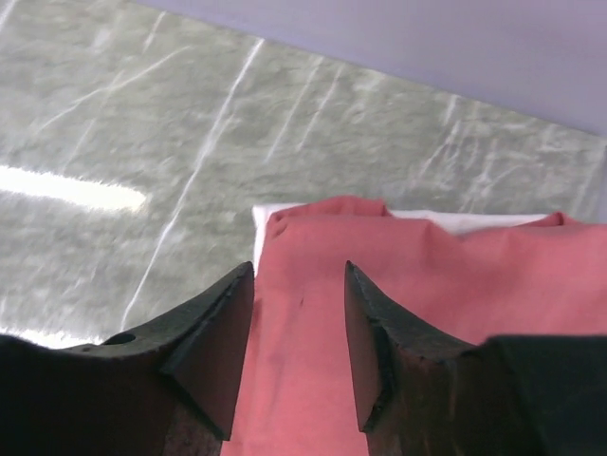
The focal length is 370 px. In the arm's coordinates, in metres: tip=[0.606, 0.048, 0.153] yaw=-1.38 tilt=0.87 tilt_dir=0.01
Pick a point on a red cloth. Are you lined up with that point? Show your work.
Red cloth: pixel (532, 277)
Spot straight below the gripper: (277, 253)
Offset right in the picture ≈ 0.186 m
Offset up in the picture ≈ -0.023 m
Picture right, in the arm's axes = (cos(yaw), sin(yaw)) = (cos(-1.38), sin(-1.38)) = (0.190, -0.982)
Picture up, in the arm's axes = (-sin(yaw), cos(yaw)) = (0.982, 0.190)
Move = offset right × picture right + offset up × picture up = 0.186 × (0.190, -0.982) + (-0.023) × (0.982, 0.190) = (0.013, -0.187) m
Goal = tip + move = (0.606, 0.048) + (0.013, -0.187) = (0.619, -0.139) m
Distance to move = √(0.013² + (-0.187)²) = 0.187 m
Lined up (within 0.02 m)? 0.187 ≥ 0.02, so no
